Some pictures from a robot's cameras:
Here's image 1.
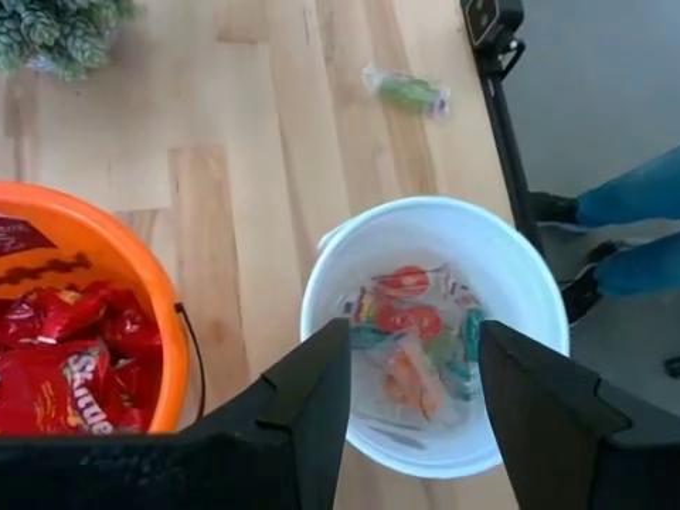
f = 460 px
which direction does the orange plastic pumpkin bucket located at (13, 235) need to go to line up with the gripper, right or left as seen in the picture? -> right
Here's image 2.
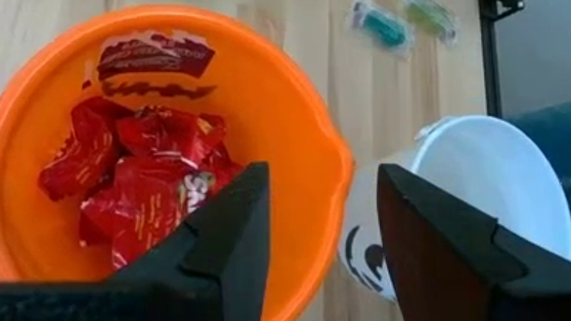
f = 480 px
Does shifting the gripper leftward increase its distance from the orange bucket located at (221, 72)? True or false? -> False
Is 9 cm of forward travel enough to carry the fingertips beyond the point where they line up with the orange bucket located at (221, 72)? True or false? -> False
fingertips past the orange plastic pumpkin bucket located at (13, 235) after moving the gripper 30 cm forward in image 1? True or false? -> True
